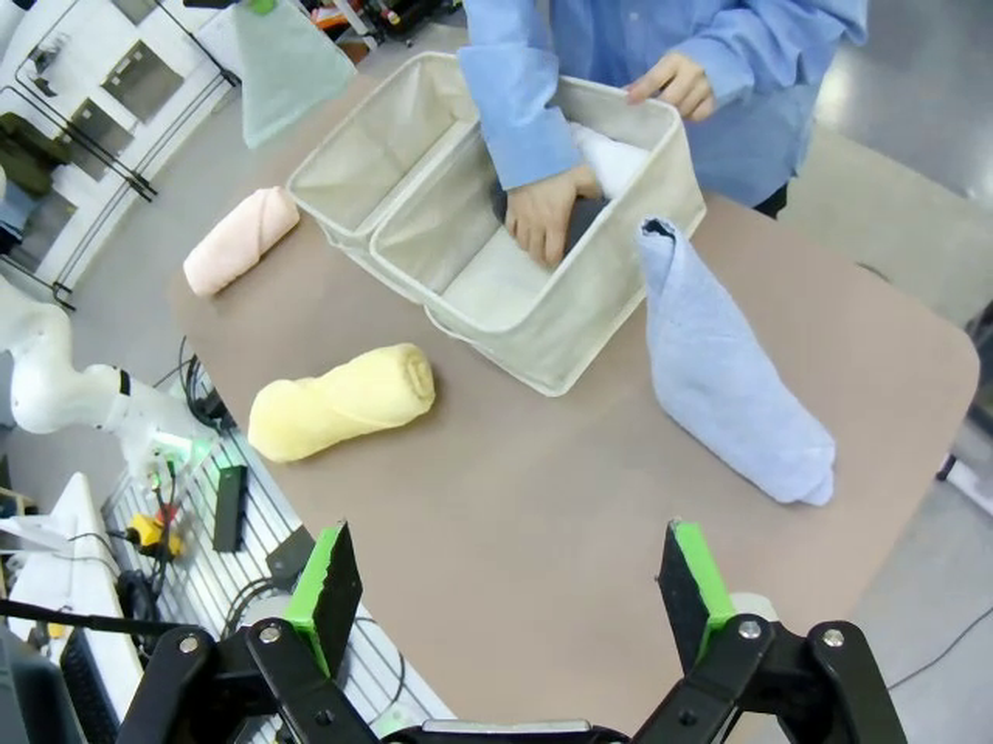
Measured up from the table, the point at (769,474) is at 0.04 metres.
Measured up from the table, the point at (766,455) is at 0.05 metres.
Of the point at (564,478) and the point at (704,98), the point at (704,98) is higher.
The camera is 0.50 metres above the table.
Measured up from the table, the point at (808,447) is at 0.05 metres.
